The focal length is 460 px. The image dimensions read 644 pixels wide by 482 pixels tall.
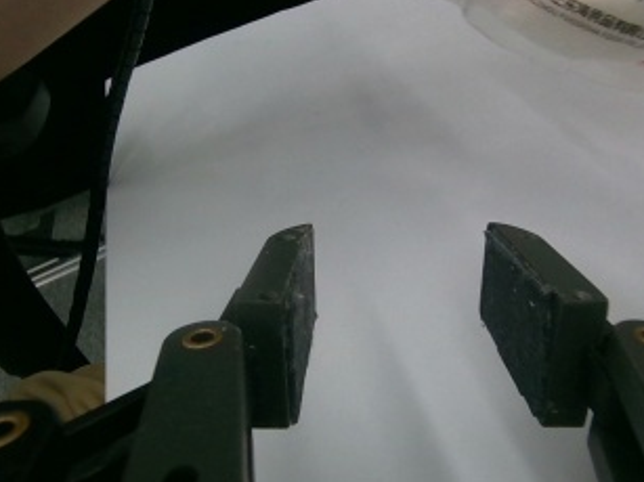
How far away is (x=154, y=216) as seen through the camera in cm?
29.9

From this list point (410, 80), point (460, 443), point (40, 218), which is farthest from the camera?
point (40, 218)

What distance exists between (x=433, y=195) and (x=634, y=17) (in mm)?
118

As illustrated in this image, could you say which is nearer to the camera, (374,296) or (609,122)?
(374,296)

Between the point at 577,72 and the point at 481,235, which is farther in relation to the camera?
the point at 577,72

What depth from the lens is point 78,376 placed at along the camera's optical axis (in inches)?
12.09

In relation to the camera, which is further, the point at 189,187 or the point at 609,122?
the point at 189,187

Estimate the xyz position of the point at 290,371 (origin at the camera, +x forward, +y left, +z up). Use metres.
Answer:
(0.080, 0.005, -0.023)

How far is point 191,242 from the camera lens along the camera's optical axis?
27.4 centimetres

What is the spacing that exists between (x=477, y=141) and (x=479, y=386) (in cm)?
14.7

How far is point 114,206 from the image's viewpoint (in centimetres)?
31.9

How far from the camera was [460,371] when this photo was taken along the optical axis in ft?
0.59

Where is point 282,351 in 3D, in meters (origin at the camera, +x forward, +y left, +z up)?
(0.077, 0.006, -0.018)

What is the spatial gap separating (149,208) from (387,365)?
194 millimetres

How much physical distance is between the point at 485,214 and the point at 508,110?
0.284 ft

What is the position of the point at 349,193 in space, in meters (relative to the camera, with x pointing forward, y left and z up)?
(0.262, -0.016, 0.027)

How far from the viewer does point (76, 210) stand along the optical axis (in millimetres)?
1418

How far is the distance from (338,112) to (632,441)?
283mm

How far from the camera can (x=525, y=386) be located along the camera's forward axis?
81 millimetres

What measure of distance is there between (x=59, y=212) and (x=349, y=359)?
147.7 centimetres

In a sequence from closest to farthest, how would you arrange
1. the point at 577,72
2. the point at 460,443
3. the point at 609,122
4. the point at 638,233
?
the point at 460,443 → the point at 638,233 → the point at 609,122 → the point at 577,72

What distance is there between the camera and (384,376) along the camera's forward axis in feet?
0.62

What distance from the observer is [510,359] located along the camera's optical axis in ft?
0.29
